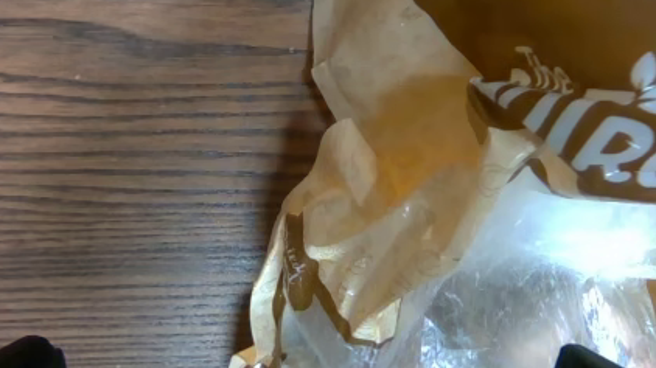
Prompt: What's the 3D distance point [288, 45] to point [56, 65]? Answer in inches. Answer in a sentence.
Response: The 3D distance between point [288, 45] and point [56, 65] comes to 2.5in.

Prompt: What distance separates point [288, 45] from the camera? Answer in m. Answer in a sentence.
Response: Point [288, 45] lies at roughly 0.137m from the camera.

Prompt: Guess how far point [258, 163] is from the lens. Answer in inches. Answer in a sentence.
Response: Along the camera's viewing axis, point [258, 163] is 5.8in out.

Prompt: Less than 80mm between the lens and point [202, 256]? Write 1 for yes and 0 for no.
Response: 0

